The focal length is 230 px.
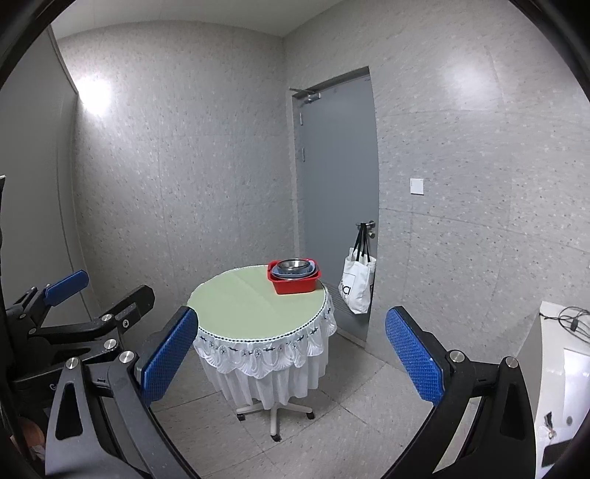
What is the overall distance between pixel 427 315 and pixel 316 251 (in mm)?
1120

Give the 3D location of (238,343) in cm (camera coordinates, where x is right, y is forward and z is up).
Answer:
(-16.7, 65.9, -31.7)

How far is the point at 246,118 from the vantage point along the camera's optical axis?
5.423ft

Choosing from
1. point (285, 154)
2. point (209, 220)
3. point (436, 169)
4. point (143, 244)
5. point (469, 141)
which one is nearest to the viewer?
point (469, 141)

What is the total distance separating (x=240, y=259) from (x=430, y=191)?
4.950 ft

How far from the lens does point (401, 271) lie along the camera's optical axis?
1.32 meters

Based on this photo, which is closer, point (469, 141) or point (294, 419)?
point (469, 141)

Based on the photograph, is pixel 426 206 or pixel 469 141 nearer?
pixel 469 141

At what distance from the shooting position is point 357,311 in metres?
1.52

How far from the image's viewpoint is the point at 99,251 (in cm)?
119.1

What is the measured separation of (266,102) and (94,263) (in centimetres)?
188.6

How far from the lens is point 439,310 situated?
112.0 centimetres

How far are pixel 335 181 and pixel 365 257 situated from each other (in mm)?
626

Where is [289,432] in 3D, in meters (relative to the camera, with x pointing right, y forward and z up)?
(-0.011, 1.008, -1.124)

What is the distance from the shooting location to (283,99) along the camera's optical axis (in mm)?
1807

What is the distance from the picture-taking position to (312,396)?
1.28 metres

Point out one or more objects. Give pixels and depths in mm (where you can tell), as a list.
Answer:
- red tub (295, 285): 917 mm
- white counter (564, 375)
- small round table (243, 306): 854 mm
- white tote bag (357, 289): 1476 mm
- steel bowl (292, 265): 1003 mm

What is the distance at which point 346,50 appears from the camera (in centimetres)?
116.5
